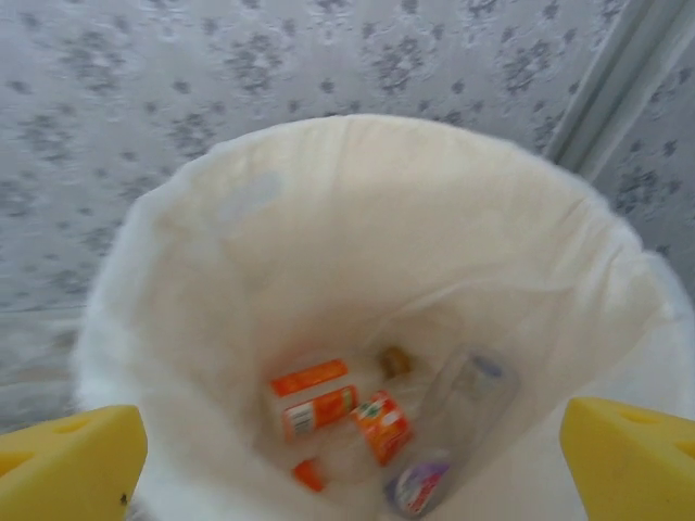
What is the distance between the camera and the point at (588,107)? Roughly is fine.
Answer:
Roughly 39cm
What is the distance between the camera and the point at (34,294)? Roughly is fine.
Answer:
Roughly 49cm
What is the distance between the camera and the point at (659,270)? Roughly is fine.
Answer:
Roughly 21cm
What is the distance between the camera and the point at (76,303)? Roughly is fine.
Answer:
Roughly 51cm
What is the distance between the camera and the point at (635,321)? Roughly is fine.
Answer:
Roughly 21cm
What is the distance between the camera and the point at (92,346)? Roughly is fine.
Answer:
Roughly 16cm
